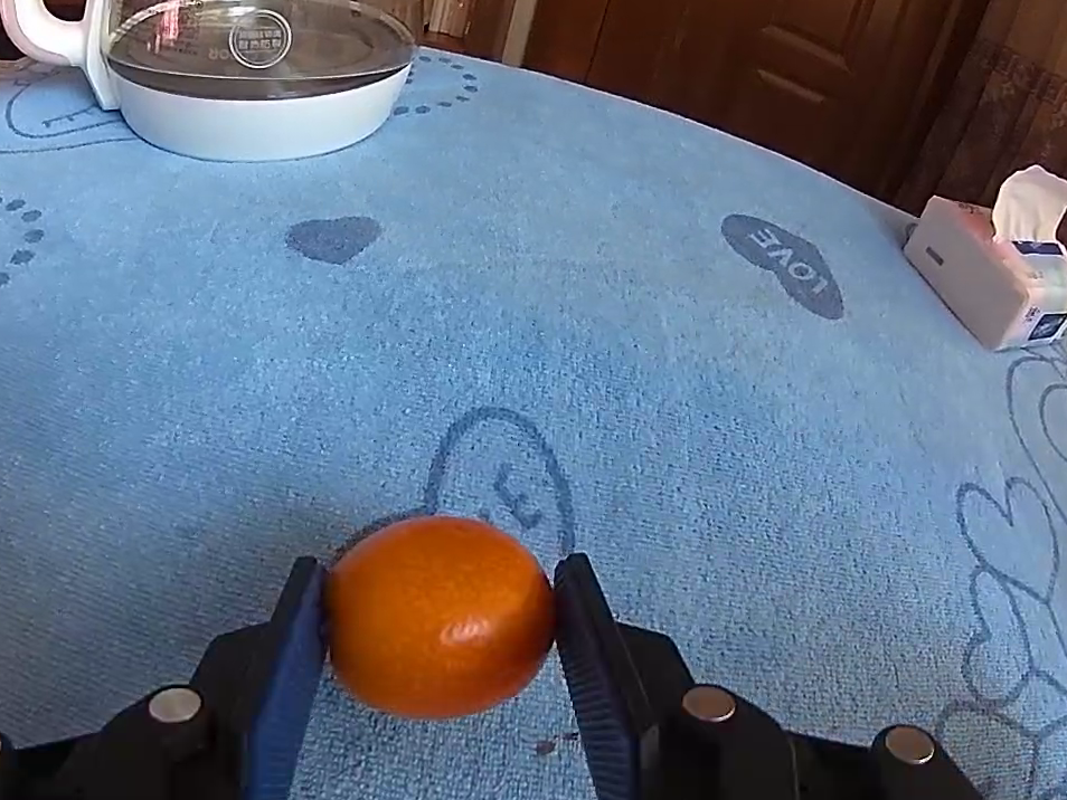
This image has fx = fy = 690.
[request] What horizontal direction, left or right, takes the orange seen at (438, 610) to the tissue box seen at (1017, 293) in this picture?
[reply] right
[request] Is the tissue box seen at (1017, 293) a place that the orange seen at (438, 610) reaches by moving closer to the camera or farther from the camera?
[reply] farther
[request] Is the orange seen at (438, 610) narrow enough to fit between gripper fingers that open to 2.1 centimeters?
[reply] nope
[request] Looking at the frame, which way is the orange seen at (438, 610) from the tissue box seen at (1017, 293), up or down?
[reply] down
